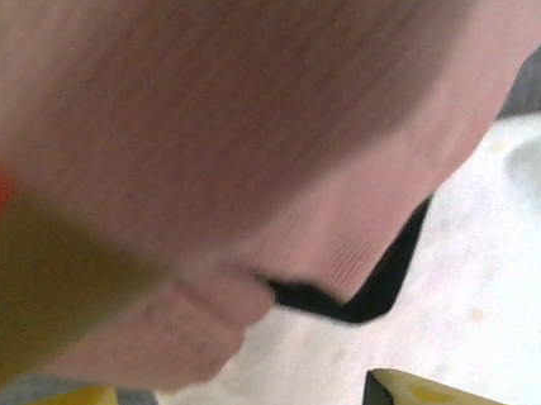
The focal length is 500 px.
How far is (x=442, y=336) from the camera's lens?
0.14 metres

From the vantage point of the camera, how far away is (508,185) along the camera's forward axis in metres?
0.14

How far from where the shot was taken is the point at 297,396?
0.13m

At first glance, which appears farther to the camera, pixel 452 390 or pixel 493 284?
pixel 493 284

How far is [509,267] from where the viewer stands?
0.14 meters

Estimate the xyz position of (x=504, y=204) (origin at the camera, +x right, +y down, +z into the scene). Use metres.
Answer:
(0.064, 0.001, 0.141)

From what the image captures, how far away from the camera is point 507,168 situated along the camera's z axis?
14.0 centimetres

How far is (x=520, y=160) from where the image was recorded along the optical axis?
141 millimetres

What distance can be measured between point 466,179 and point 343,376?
61mm

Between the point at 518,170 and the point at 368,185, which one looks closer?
the point at 368,185

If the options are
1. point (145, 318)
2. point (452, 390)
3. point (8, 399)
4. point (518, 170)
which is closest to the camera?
point (145, 318)

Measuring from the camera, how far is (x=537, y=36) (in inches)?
3.07

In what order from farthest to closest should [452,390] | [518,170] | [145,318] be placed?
[518,170] > [452,390] > [145,318]

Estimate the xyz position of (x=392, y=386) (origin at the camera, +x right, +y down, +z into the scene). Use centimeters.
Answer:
(1.9, 2.9, 8.0)

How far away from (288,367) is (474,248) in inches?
2.38

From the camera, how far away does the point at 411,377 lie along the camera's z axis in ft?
0.27

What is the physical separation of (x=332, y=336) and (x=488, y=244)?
51 mm

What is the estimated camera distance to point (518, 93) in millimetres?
139

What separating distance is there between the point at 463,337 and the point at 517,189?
44 mm

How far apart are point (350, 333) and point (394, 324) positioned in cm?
1.3

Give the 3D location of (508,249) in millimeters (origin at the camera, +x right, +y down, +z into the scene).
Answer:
(66, 13, 143)

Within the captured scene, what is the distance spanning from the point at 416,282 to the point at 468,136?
0.239ft
